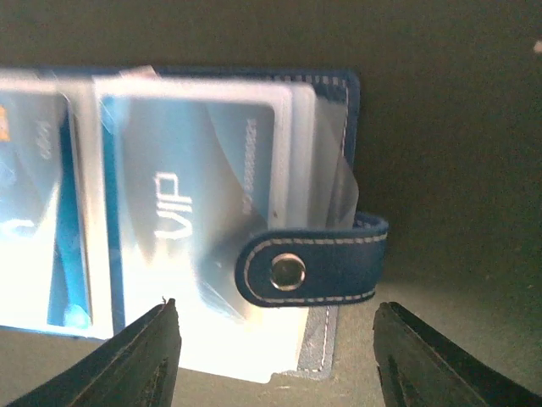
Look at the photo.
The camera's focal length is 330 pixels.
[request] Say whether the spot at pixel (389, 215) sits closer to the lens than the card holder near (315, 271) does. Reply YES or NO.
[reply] NO.
